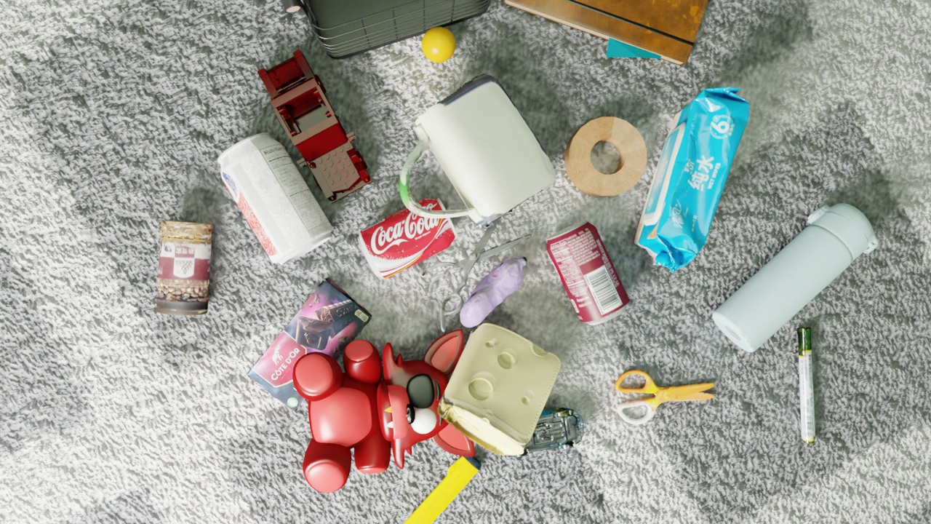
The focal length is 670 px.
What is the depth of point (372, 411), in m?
0.70
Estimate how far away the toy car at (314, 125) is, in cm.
76.6
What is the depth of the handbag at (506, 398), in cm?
75.8
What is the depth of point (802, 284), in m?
0.77
